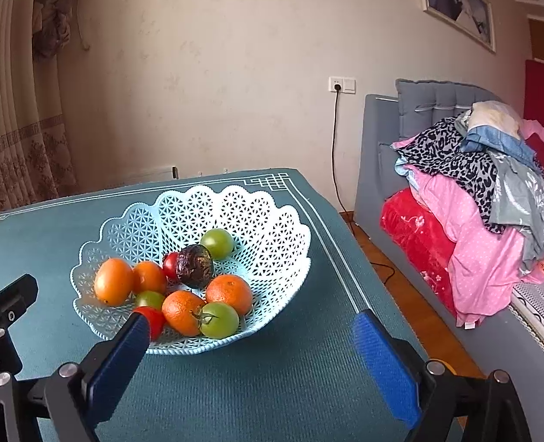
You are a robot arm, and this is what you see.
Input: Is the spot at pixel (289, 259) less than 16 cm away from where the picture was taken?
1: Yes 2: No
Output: 2
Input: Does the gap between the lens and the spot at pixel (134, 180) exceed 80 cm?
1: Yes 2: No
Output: 1
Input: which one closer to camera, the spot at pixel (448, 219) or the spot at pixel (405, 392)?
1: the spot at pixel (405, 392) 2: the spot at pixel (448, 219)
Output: 1
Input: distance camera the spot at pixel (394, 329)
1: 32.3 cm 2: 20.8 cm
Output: 2
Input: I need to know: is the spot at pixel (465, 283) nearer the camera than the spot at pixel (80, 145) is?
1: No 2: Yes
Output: 2
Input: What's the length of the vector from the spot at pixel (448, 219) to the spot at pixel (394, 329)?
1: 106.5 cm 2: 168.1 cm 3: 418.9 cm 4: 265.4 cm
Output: 1
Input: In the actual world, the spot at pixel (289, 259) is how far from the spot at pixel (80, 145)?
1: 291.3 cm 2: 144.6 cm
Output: 2
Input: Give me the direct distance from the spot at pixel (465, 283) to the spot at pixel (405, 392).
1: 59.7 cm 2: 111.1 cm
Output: 2
